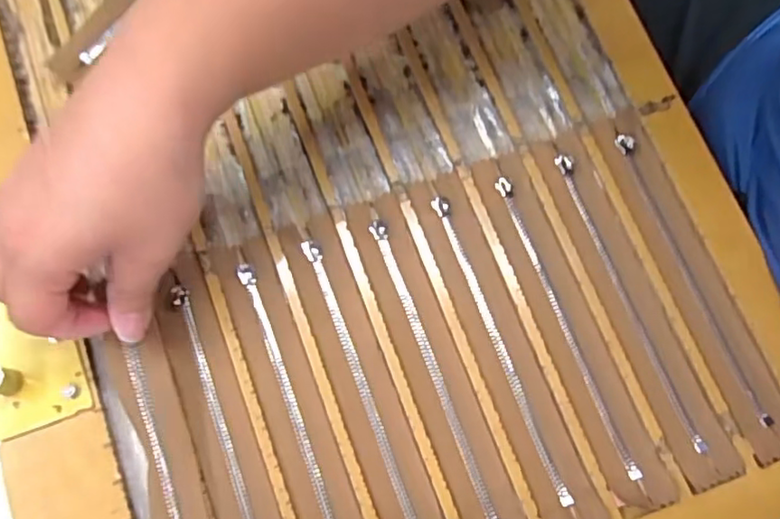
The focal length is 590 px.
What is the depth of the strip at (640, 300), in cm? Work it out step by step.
Opposite edges: (554, 149), (721, 484)
Physical span ≈ 22.0 cm
Apparent span = √((721 − 554)² + (484 − 149)²) = 374 px
Distance from the camera = focal length × physical span / apparent span = 590 × 22.0 / 374 = 34.7 cm
